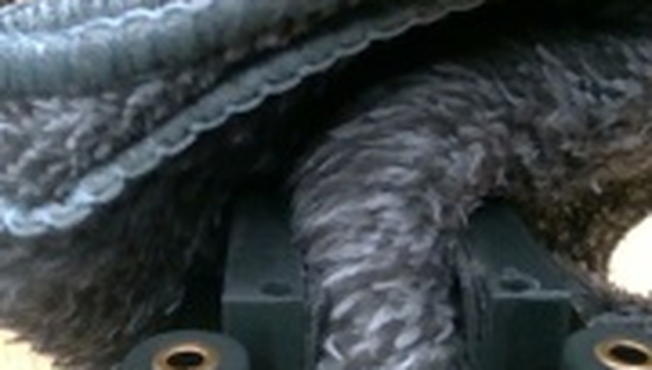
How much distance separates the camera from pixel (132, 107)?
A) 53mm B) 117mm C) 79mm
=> C
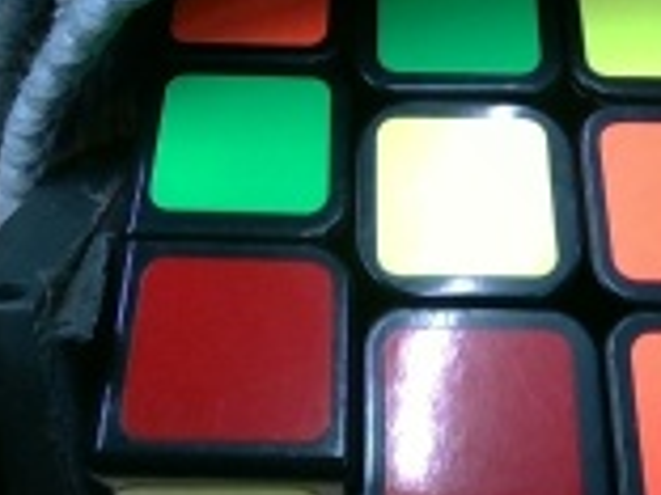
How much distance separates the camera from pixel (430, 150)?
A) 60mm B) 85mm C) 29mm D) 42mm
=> B
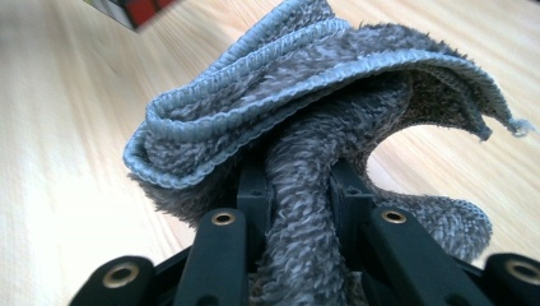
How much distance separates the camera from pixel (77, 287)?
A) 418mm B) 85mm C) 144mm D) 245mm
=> C
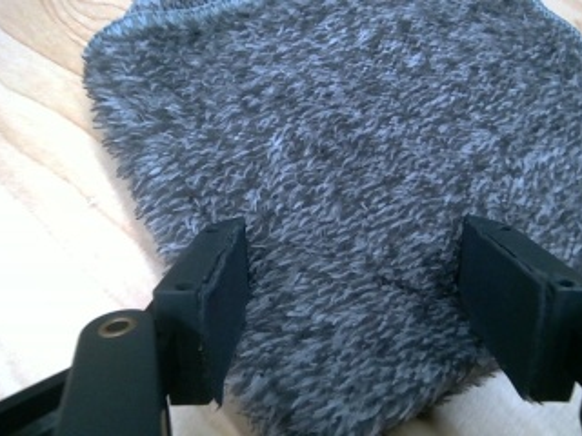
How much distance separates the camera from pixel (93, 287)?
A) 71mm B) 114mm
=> B
